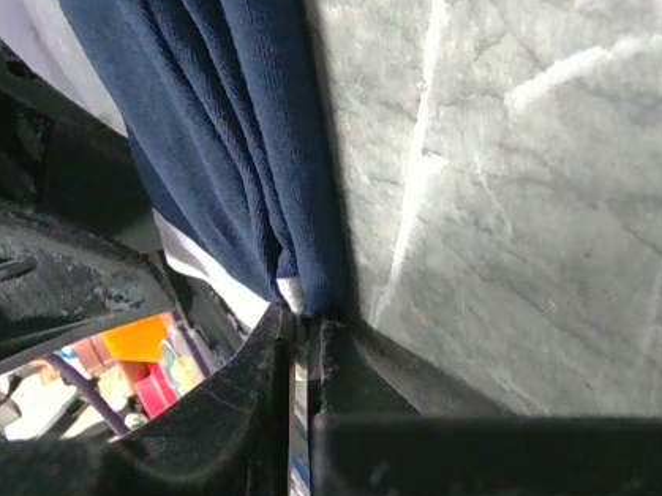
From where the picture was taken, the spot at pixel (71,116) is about 7.9 inches away.
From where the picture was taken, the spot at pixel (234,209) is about 5.6 inches away.
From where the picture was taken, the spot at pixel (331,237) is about 4.7 inches away.
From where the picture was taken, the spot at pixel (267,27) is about 3.6 inches away.
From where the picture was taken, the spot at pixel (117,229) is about 8.2 inches away.
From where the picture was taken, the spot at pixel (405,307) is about 4.4 inches away.
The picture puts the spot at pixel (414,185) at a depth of 3.5 inches.
